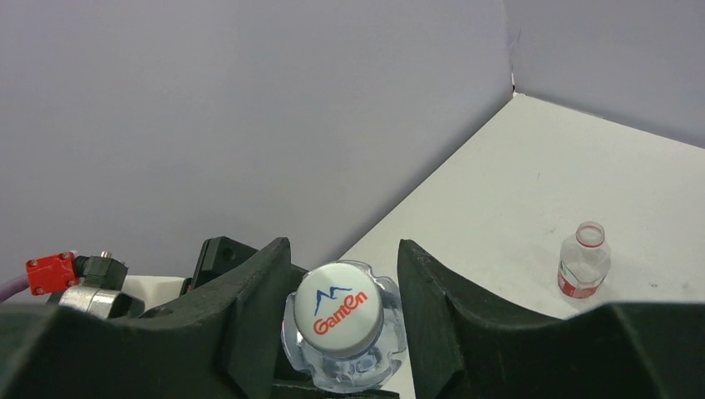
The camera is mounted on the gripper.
From where the camera stands, is the point at (574, 79) or the point at (321, 313) closer?
point at (321, 313)
What's the distance to the point at (454, 76) from the camera position? (in cm)
75.9
Depth of the point at (445, 212) from the viewer? (in cm)
76.4
I'd like the distance from the camera to the point at (499, 46). (in cm)
79.9
Tell me the distance from the camera to the point at (590, 77). (in cm)
71.5
the point at (332, 199) further than 120 cm from cam
no
What is the Euclidean distance between the point at (574, 79) and the point at (321, 313)? (in cm)
83.4
